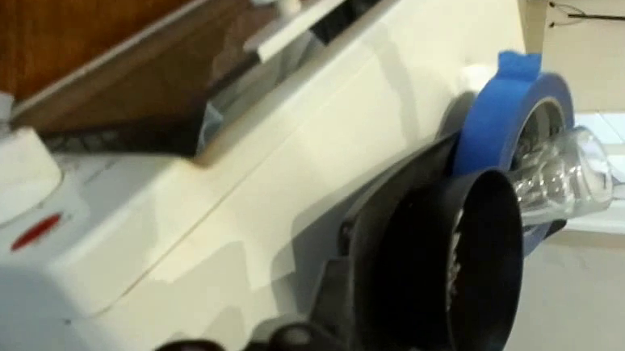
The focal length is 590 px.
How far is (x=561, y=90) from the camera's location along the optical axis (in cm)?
32.8

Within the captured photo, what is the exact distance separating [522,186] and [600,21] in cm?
325.9

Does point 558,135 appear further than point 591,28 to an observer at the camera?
No

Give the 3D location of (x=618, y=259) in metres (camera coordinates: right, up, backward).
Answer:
(0.915, -0.250, -1.665)

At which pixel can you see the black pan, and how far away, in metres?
[484, 272], 0.284 metres

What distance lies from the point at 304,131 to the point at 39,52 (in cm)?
20.8

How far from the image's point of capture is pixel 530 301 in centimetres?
177.0

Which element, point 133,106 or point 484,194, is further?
point 484,194

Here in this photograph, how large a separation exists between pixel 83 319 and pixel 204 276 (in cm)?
3.8

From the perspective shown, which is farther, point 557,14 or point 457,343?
point 557,14

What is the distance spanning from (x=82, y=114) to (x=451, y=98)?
186 millimetres

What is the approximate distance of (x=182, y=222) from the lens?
0.19 meters

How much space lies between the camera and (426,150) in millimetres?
269

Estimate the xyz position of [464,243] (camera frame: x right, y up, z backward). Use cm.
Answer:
(7.5, -3.4, -28.6)

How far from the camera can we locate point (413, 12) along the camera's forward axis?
29.7 cm

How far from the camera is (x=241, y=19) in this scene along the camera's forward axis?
14.16 inches

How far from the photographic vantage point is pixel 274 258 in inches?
8.78

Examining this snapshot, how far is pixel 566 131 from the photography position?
1.083ft
